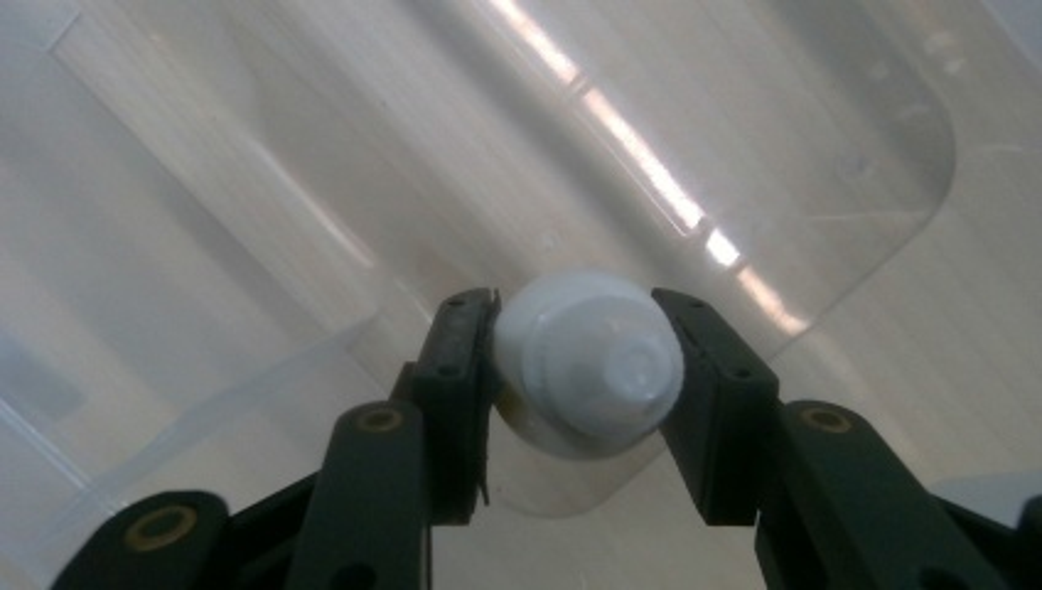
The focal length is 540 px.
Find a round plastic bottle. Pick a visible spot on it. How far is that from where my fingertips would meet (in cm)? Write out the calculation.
Where the fingertips would meet: pixel (562, 325), depth ~ 11.2 cm
Round plastic bottle: pixel (588, 347), depth ~ 7.7 cm
Ahead = object depth - fingertip depth = 7.7 - 11.2 = -3.5 cm
Right of the fingertips ~ 0.1 cm
Down from the fingertips ~ 0.1 cm
Total distance = sqrt(ahead**2 + right**2 + down**2) = sqrt((-3.5)**2 + 0.1**2 + 0.1**2) = 3.5 cm
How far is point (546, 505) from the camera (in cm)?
17.6
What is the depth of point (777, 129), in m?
0.155
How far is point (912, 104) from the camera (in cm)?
15.3
